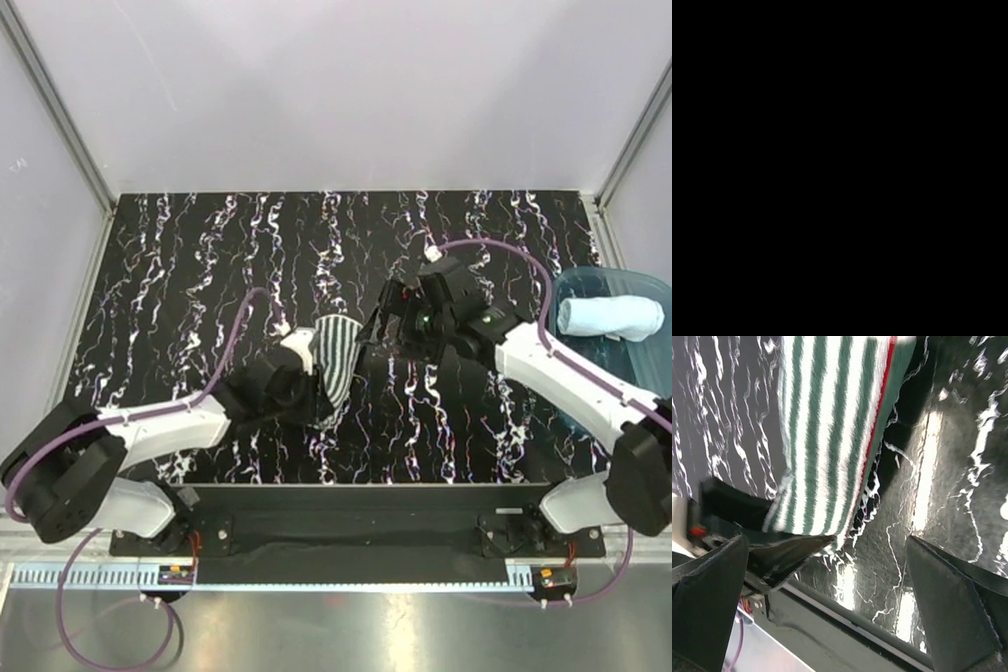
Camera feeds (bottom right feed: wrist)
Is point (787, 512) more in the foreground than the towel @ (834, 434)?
Nope
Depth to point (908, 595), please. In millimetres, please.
287 mm, roughly.
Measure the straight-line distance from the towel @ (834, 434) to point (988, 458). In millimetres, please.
Around 116 mm.
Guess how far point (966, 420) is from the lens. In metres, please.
0.207 m from the camera.
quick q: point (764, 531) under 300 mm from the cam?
Yep
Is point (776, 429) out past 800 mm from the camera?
Nope
